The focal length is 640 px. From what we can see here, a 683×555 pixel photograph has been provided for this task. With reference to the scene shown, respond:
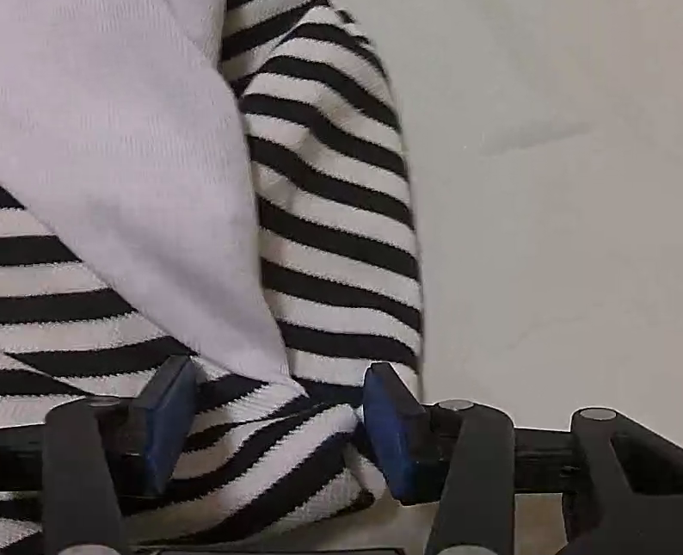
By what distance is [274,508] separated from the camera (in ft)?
0.434

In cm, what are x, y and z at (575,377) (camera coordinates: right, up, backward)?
(7.3, -3.2, -19.1)

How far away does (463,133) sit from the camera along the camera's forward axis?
0.220 metres

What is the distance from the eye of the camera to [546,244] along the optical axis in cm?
20.6

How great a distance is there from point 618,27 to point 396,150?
125mm

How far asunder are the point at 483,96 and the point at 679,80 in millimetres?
89

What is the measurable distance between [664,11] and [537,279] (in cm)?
14.9

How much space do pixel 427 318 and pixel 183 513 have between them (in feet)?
0.323

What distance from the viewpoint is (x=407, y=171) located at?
203 millimetres

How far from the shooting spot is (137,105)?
158mm

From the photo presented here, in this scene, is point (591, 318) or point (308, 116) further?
point (591, 318)

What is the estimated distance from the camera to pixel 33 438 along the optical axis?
0.087 m

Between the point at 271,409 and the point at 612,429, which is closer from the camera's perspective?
the point at 612,429

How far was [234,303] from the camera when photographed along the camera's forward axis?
0.143 metres

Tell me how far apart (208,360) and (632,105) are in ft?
0.605

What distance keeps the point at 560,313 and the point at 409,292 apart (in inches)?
2.06

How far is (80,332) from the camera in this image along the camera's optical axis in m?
0.140

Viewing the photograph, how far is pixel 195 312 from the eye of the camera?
14.3 centimetres

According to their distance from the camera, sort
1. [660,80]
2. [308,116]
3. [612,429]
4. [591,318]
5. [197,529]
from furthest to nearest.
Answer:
[660,80], [591,318], [308,116], [197,529], [612,429]

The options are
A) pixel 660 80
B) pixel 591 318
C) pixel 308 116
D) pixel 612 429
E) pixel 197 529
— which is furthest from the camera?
pixel 660 80

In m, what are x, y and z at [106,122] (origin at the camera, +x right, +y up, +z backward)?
(-0.061, 0.040, -0.156)

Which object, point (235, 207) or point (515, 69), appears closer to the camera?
point (235, 207)

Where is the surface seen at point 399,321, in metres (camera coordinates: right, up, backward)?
(0.016, -0.012, -0.176)
